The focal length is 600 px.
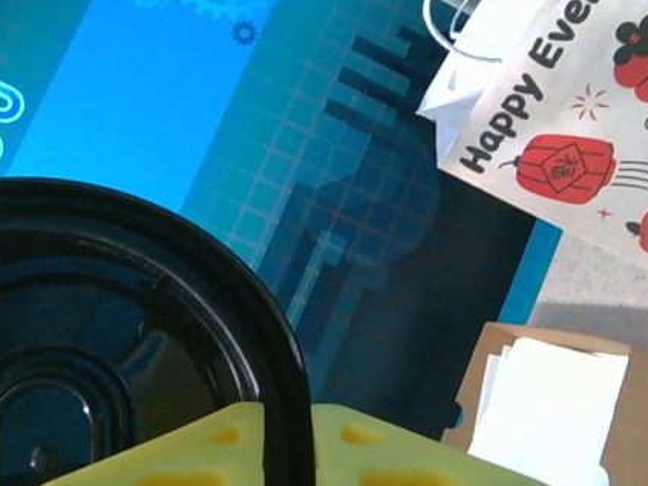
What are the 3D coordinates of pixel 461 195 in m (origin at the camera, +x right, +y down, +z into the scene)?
(0.171, -0.060, 0.760)

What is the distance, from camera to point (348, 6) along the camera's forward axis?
721 mm

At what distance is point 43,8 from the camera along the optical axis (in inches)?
25.09

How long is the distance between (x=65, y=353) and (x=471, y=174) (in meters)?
0.33

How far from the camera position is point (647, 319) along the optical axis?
53.7cm

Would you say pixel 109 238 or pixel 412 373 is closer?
pixel 109 238

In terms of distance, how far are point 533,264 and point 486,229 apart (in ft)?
0.23

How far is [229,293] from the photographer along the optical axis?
0.10 metres

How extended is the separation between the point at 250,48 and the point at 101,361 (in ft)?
2.11

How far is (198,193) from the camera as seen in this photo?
685 mm

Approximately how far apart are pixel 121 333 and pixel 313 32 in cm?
66.4

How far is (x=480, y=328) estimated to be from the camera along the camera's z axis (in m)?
0.77

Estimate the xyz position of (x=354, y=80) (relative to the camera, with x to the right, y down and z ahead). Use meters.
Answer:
(0.037, -0.198, 0.725)

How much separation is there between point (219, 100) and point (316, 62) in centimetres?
12.6

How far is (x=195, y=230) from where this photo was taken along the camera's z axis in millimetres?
96

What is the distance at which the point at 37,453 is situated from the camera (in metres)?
0.10

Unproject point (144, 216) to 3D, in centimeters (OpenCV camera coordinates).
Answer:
(-2.9, -0.4, 9.5)

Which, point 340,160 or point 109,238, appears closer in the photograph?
point 109,238

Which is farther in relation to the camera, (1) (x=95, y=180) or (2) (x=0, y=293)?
(1) (x=95, y=180)

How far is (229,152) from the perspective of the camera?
2.270 feet

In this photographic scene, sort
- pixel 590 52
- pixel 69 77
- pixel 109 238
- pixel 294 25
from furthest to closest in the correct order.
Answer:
pixel 294 25 > pixel 69 77 > pixel 590 52 > pixel 109 238

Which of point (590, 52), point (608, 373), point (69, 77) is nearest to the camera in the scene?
point (590, 52)
